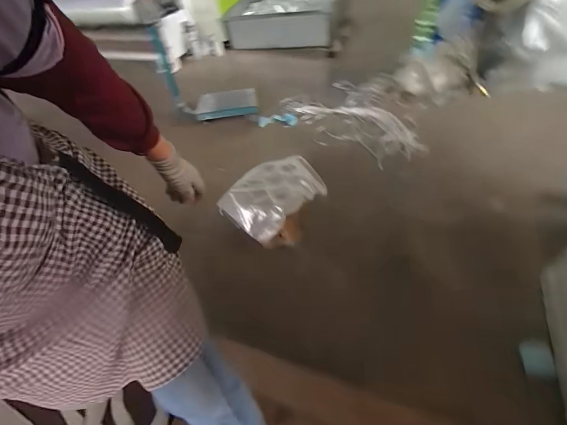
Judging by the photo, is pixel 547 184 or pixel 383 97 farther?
pixel 383 97

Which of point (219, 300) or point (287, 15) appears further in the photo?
point (287, 15)

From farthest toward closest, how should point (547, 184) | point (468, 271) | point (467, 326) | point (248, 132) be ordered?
1. point (248, 132)
2. point (468, 271)
3. point (547, 184)
4. point (467, 326)

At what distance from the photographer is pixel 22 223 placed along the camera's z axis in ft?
0.740

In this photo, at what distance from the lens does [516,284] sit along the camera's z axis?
1.348m

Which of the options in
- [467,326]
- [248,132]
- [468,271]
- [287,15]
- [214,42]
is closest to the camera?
[467,326]

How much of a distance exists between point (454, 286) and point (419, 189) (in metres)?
0.511

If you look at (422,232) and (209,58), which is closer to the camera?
(422,232)

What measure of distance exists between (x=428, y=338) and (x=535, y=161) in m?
0.935

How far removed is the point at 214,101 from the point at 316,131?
2.355 feet

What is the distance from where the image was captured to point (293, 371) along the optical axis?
936 millimetres

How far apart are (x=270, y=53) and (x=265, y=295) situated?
1948mm

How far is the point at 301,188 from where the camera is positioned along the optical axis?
46.42 inches

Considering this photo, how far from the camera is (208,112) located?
6.146 ft

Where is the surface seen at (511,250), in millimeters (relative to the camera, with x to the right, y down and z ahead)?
(1049, 175, 1361)

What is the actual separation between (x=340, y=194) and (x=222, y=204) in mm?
668

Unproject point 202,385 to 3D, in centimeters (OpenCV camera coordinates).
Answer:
(-13.4, 28.8, 49.1)

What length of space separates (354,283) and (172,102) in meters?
1.587

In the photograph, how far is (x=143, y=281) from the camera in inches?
17.07

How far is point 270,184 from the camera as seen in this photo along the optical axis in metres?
1.198

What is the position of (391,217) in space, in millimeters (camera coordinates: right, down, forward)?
(558, 29, 1533)

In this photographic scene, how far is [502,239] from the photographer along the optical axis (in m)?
1.374

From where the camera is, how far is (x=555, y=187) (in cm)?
126.3
